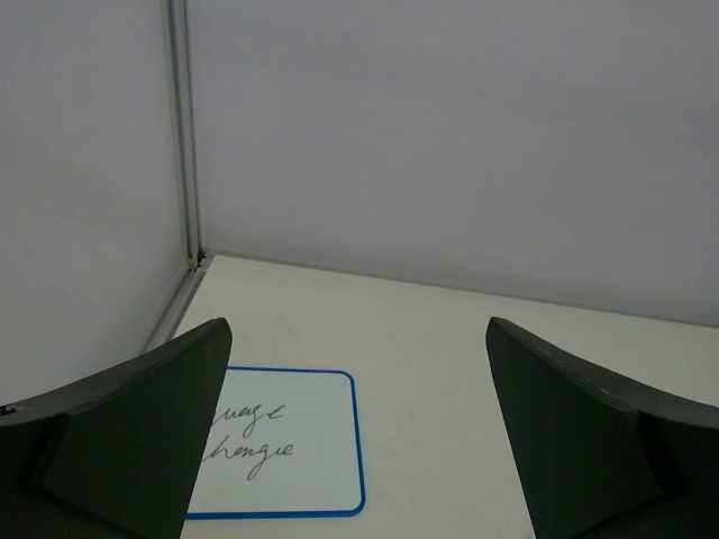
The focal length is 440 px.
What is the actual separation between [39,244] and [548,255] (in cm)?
80.1

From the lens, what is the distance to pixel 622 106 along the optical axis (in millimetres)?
689

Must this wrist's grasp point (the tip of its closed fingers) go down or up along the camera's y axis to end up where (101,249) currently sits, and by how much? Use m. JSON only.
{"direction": "up", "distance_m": 0.051}

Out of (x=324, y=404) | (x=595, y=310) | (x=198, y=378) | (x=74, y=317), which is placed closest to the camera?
(x=198, y=378)

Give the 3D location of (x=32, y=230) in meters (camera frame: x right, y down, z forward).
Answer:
(-0.320, -0.044, 0.422)

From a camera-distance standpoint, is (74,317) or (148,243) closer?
(74,317)

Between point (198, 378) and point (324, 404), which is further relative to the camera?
point (324, 404)

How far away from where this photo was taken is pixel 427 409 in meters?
0.639

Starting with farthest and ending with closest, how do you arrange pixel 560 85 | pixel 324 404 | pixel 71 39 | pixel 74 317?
pixel 560 85, pixel 324 404, pixel 74 317, pixel 71 39

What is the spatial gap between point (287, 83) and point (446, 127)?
0.267 metres

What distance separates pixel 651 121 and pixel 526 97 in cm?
20.9

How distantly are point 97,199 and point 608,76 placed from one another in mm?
741

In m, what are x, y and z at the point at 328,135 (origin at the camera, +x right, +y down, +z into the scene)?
(-0.056, -0.238, 0.741)

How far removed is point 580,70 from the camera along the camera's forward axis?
66.3 cm

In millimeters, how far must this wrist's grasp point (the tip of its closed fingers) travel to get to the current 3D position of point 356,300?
661

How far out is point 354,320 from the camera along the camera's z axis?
767 mm

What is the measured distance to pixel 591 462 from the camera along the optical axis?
8.3 cm

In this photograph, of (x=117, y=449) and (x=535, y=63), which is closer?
(x=117, y=449)

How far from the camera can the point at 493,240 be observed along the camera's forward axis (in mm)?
840

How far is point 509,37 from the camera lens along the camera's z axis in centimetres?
64.3

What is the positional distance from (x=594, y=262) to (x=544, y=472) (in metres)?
0.858

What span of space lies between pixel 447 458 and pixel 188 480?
1.724 feet

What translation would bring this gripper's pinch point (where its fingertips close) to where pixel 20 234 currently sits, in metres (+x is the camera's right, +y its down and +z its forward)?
(-0.317, -0.057, 0.258)

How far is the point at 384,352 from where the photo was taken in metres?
0.718

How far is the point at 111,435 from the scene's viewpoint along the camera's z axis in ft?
0.264

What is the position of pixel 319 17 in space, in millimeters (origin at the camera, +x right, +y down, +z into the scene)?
(-62, -381, 642)

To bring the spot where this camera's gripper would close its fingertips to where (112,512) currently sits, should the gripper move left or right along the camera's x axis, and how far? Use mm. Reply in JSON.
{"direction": "left", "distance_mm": 45}
